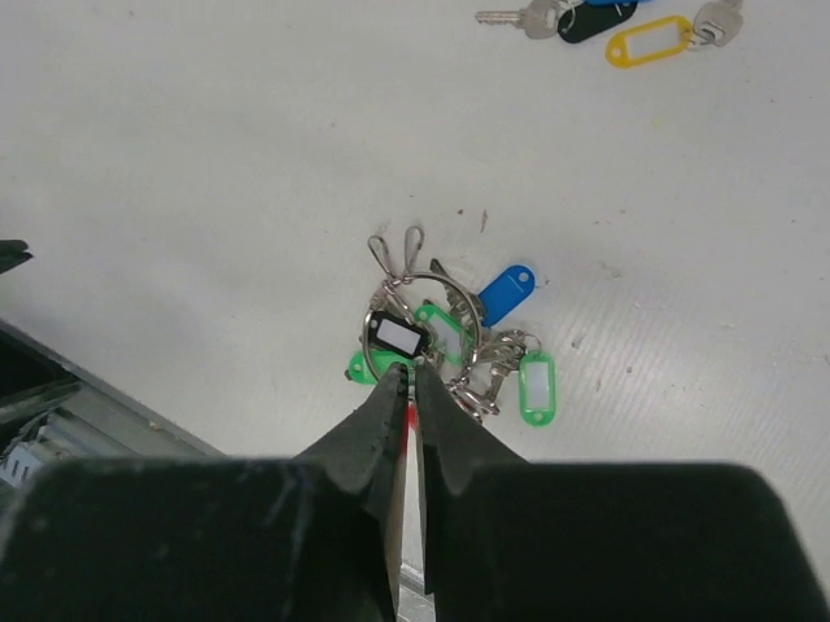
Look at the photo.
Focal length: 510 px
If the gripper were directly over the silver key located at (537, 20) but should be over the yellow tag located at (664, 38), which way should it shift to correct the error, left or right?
Right.
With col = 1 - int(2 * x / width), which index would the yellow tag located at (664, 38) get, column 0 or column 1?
Column 0.
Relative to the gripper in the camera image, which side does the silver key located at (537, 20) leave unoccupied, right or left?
Left.
